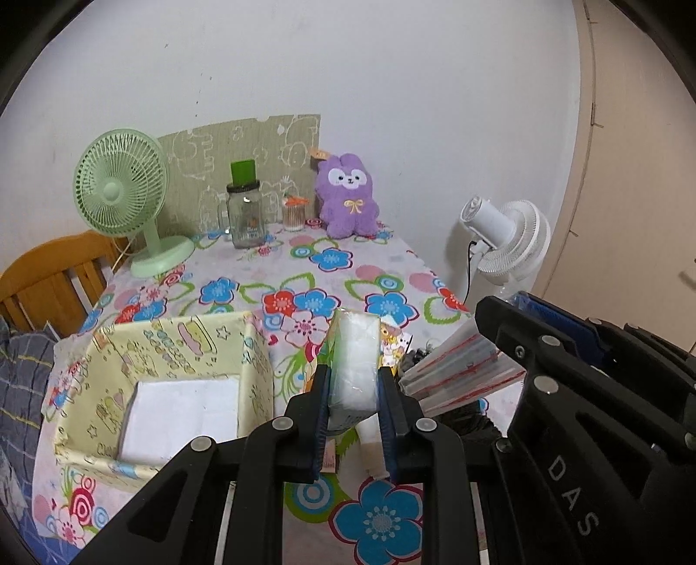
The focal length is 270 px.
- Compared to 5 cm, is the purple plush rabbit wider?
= Yes
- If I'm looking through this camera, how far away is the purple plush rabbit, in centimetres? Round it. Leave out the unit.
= 56
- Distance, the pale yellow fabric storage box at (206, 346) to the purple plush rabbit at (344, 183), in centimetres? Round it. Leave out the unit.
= 47
